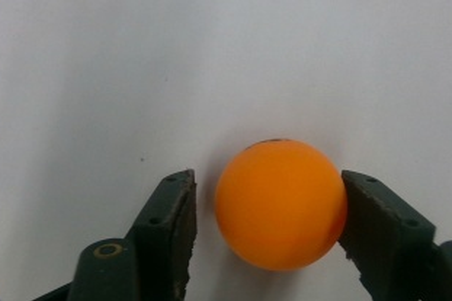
Any idea how wide the orange ball at (281,194) is? 3.5 centimetres
